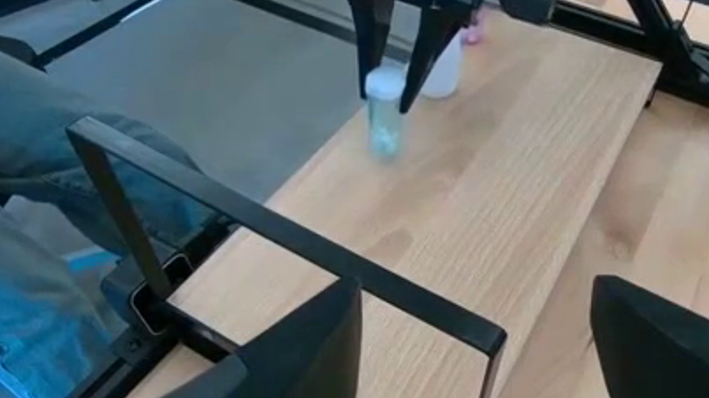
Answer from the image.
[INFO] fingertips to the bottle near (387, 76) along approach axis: 11.1 inches
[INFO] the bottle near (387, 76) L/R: left
